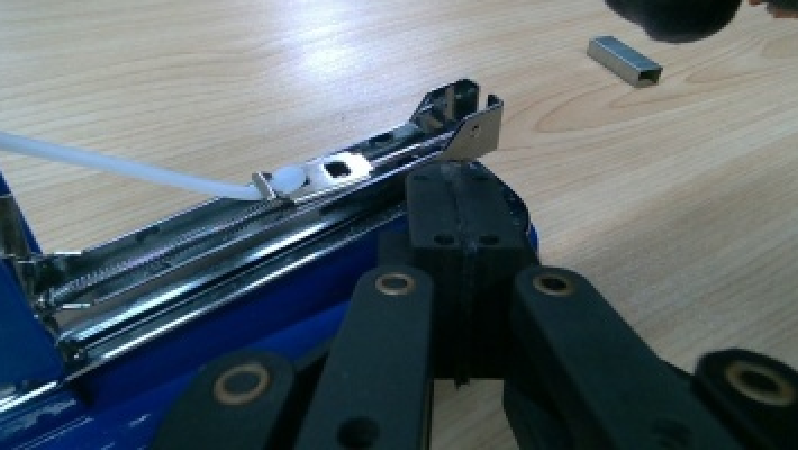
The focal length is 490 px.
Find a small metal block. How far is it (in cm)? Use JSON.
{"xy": [632, 66], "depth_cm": 21.3}
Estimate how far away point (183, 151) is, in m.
0.170
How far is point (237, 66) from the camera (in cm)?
22.1
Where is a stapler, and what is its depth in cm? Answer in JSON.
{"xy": [255, 327], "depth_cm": 8.7}
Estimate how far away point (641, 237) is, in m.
0.141
